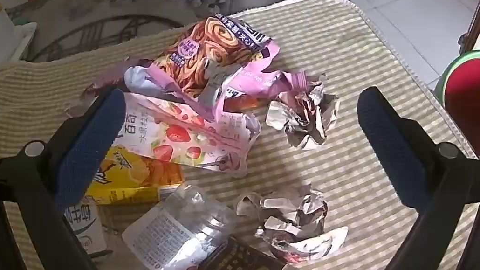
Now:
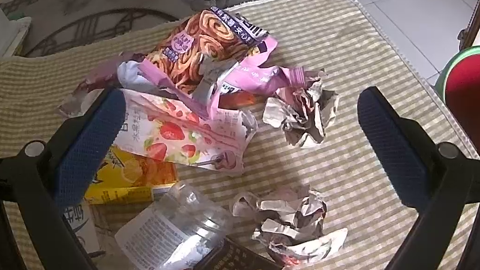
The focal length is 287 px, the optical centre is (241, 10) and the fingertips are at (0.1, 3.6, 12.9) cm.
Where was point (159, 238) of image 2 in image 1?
[166, 236]
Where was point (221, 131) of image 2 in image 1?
[225, 134]
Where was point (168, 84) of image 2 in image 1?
[174, 88]
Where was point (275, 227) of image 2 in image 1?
[278, 224]
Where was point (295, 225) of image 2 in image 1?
[297, 223]
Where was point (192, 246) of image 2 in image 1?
[197, 244]
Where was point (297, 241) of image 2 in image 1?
[298, 238]
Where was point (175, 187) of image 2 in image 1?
[181, 188]
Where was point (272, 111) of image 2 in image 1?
[275, 114]
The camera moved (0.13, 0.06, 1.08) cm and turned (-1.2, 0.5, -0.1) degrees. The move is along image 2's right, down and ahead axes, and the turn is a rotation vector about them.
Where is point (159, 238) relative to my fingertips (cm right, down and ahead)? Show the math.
In image 1: (166, 236)
Lens distortion: too large to triangulate
Depth: about 15.9 cm
Right of the camera: about -6.2 cm
Down from the camera: about 17.3 cm
Offset = (right, down, depth) - fingertips = (-6.2, 17.3, 15.9) - (0.1, 3.6, 12.9) = (-6.3, 13.7, 3.0) cm
Would the fingertips close on that exact spot? no
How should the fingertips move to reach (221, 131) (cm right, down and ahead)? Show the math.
In image 1: (225, 134)
Lens distortion: small
With the camera's turn undone = (225, 134) rotated by (1.2, -0.5, 0.1) degrees = (222, 127)
Disparity in y = 127 - 131 = -4 px, too small to triangulate
Depth: about 25.7 cm
Right of the camera: about -2.0 cm
Down from the camera: about 11.6 cm
Offset = (right, down, depth) - fingertips = (-2.0, 11.6, 25.7) - (0.1, 3.6, 12.9) = (-2.1, 8.0, 12.8) cm
Would the fingertips close on that exact spot? no
